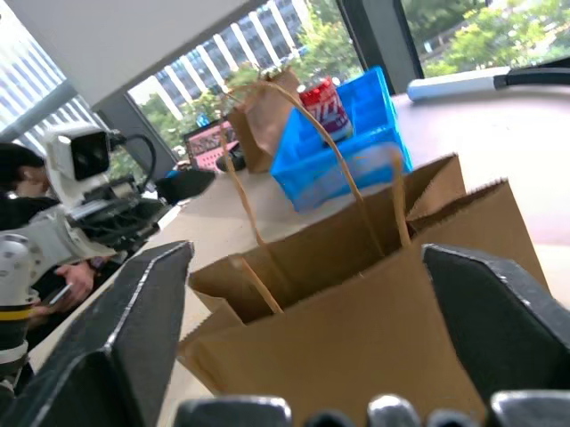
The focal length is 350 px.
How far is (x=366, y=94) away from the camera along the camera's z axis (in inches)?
24.30

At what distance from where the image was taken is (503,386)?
72mm

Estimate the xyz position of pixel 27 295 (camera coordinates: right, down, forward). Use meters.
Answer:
(-0.256, 0.084, 0.351)

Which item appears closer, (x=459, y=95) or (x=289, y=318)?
(x=289, y=318)

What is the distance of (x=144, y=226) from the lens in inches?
11.23

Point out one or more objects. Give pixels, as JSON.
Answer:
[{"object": "bag", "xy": [375, 310]}]

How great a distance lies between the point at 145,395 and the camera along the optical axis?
65 millimetres

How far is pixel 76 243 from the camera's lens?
0.298m

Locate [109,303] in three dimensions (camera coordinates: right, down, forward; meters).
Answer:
(-0.031, 0.017, 0.064)

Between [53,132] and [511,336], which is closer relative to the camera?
[511,336]

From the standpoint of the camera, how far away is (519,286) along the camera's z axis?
0.068 metres

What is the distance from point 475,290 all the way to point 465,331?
0.012 metres

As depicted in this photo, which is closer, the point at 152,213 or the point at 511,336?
the point at 511,336

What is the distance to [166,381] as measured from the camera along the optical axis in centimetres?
7.6

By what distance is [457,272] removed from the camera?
0.285 ft

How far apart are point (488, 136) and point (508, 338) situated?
1.431 feet

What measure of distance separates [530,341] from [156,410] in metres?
0.073

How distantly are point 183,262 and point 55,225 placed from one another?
272mm
